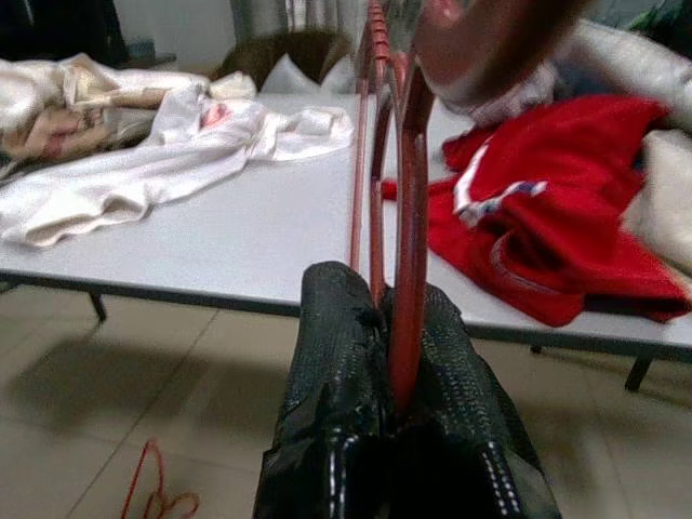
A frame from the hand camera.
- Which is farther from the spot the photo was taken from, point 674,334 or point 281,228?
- The farther one is point 281,228.
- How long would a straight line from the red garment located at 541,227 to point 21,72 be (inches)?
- About 23.4 inches.
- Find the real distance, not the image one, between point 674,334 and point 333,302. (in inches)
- Just about 11.5 inches.
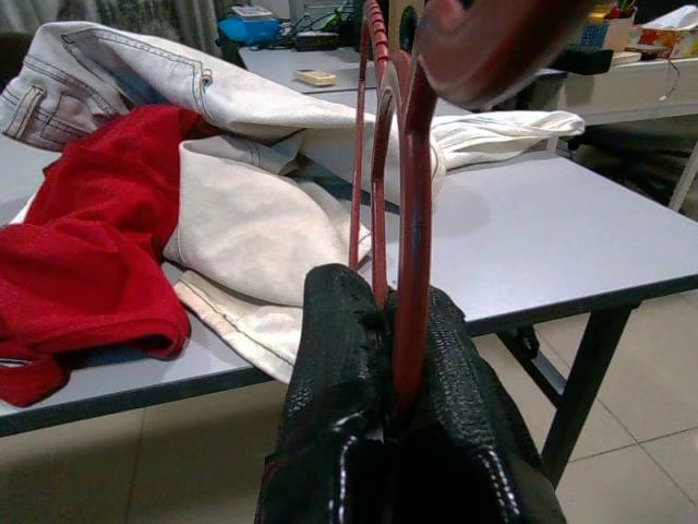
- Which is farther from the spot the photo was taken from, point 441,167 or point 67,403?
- The farther one is point 441,167.
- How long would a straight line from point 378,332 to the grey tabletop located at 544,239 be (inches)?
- About 13.8 inches.
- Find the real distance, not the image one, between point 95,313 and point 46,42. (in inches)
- Just about 10.9 inches.
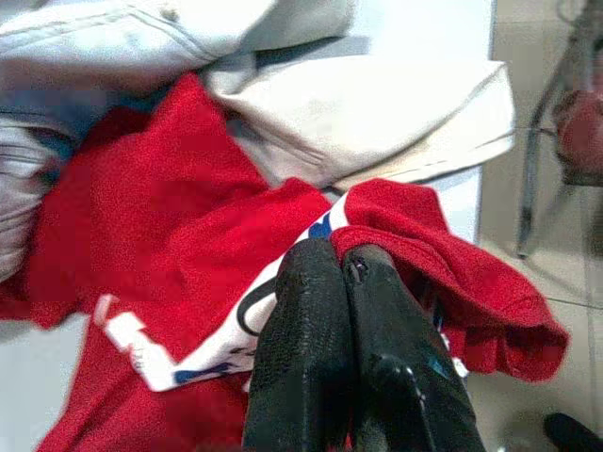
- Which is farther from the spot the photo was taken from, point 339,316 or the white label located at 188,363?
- The farther one is the white label located at 188,363.
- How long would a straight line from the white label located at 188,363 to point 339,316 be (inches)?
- About 5.4 inches.
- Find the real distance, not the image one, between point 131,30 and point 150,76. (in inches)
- Just about 1.0 inches.
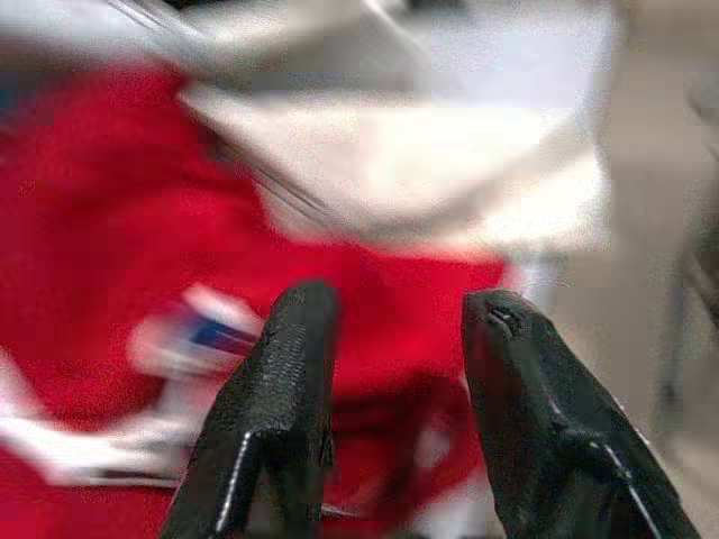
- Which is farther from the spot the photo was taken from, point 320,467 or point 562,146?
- The farther one is point 562,146.
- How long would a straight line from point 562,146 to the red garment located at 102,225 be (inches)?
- About 9.2 inches.
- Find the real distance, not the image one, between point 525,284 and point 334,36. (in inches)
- Just about 7.4 inches.
